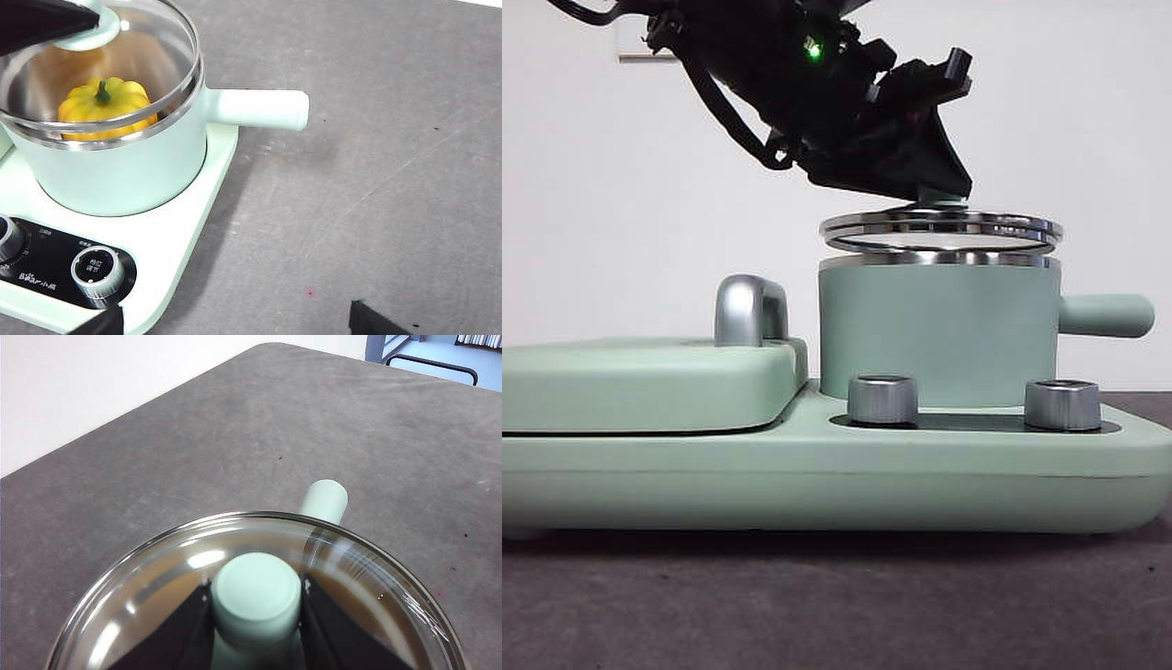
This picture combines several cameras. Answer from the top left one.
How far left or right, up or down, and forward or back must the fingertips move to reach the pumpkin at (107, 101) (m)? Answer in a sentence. From the current fingertip position, the pumpkin at (107, 101) is reached by moving 0.104 m left, 0.038 m up and 0.245 m forward.
